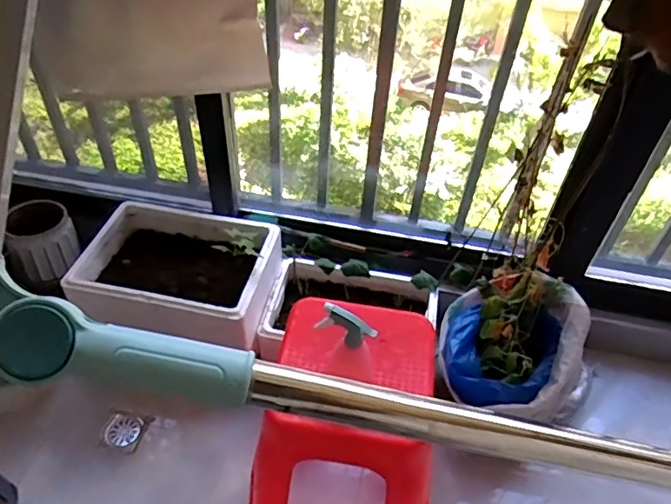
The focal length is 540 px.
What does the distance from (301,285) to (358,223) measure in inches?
10.51

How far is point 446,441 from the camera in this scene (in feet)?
0.883

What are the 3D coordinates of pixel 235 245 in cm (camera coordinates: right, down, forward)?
(-25.8, -1.7, 139.2)

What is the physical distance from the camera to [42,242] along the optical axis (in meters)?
1.561

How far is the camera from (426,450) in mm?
926

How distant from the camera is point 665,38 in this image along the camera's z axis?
36.82 inches

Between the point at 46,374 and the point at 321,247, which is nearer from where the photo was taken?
the point at 46,374

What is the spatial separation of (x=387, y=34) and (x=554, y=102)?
0.409 m

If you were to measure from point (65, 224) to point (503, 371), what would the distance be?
1303 mm

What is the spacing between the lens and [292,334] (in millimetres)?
1081

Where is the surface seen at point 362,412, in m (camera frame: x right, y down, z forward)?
(0.013, 0.077, 0.261)

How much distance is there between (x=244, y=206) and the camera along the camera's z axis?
167.9cm

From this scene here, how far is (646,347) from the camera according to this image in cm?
160.9

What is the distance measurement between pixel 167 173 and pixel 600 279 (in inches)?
53.66

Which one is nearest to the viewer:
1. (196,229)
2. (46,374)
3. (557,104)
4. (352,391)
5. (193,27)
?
(46,374)

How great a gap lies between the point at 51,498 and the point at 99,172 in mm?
969

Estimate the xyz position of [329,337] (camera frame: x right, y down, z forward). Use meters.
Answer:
(-0.011, 0.168, 1.060)

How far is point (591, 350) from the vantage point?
1.658m

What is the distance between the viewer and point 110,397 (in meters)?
1.480

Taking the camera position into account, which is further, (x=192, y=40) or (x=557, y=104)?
(x=557, y=104)

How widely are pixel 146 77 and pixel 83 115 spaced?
77.8 centimetres

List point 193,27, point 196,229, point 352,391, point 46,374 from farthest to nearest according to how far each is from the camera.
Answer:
1. point 196,229
2. point 193,27
3. point 352,391
4. point 46,374

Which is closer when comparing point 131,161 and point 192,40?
point 192,40
